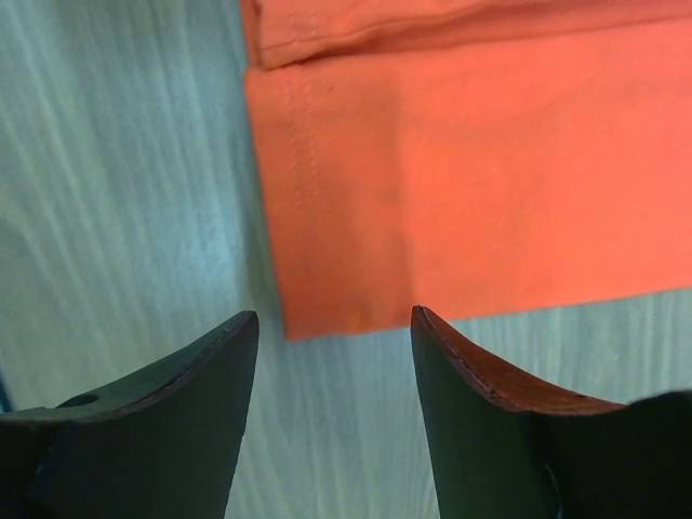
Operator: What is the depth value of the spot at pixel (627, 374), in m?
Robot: 0.193 m
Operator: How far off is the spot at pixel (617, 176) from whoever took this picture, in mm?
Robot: 167 mm
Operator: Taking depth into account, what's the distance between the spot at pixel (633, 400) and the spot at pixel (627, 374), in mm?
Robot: 16 mm
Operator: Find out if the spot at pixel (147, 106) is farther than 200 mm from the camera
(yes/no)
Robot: no
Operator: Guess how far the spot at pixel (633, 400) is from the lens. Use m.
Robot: 0.199 m
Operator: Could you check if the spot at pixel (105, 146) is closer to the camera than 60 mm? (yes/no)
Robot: no
